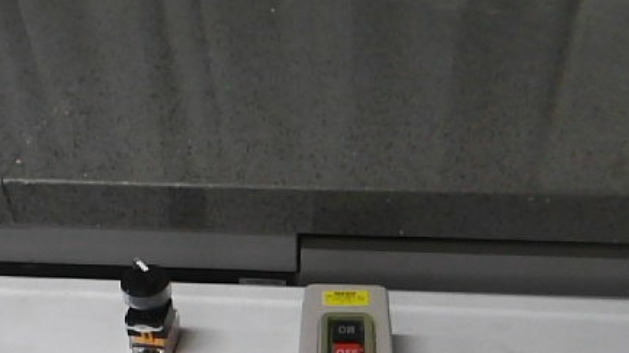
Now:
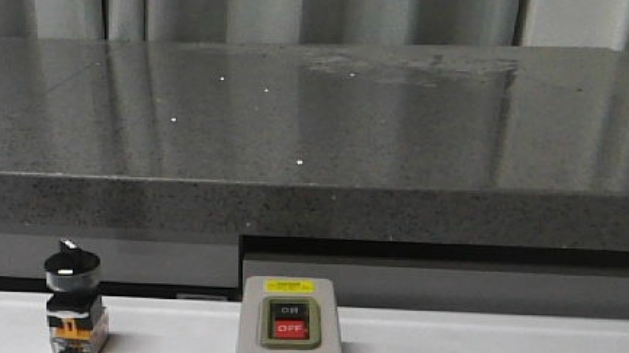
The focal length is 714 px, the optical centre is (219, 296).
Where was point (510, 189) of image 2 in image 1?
[565, 190]
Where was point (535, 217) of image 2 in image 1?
[588, 216]
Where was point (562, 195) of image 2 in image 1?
[617, 197]
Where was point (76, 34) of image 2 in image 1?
out of view
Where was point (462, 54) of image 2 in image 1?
out of view
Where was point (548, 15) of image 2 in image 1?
out of view
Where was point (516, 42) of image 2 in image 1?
out of view
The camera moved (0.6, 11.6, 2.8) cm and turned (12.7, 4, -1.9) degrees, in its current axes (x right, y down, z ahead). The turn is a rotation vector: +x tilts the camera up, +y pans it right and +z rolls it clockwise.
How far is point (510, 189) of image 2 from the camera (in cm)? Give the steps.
Match in image 1: (565, 190)
Lens distortion: small
Without the rotation = (565, 190) rotated by (-12.7, -4, 1.9) degrees = (504, 360)
Parallax in y = 360 - 189 = 171 px
Pixels from centre = 360 - 296 = 64 px
Depth = (focal length * move down - pixels from centre * move ahead) / parallax = (714 * 11.6 - 64 * 2.8) / 171 = (8282.4 - 179.2) / 171 = 8103.2 / 171 = 47.4 cm
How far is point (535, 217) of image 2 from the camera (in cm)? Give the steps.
Match in image 1: (588, 216)
Lens distortion: small
Without the rotation = (588, 216) rotated by (-12.7, -4, 1.9) degrees = (527, 386)
Parallax in y = 386 - 217 = 169 px
Pixels from centre = 386 - 296 = 90 px
Depth = (focal length * move down - pixels from centre * move ahead) / parallax = (714 * 11.6 - 90 * 2.8) / 169 = (8282.4 - 252) / 169 = 8030.4 / 169 = 47.5 cm
